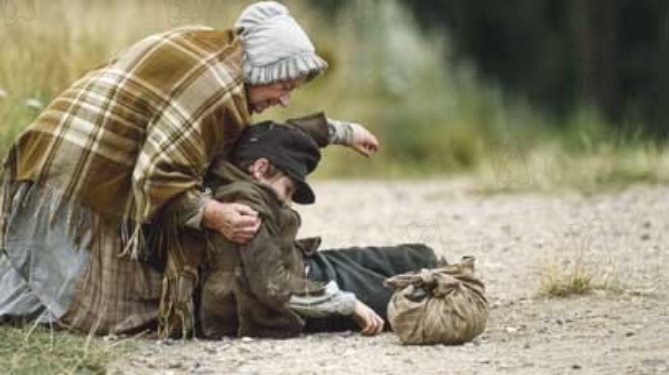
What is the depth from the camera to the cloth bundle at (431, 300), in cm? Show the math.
Edge pixels: (387, 304), (488, 304)
True span across the line of sight ≈ 30.7 cm
Apparent span = 488 - 387 = 101 px
Focal length ≈ 3390 px
Distance from the camera = focal length · true span / apparent span = 3390 · 30.7 / 101 = 1030.4 cm
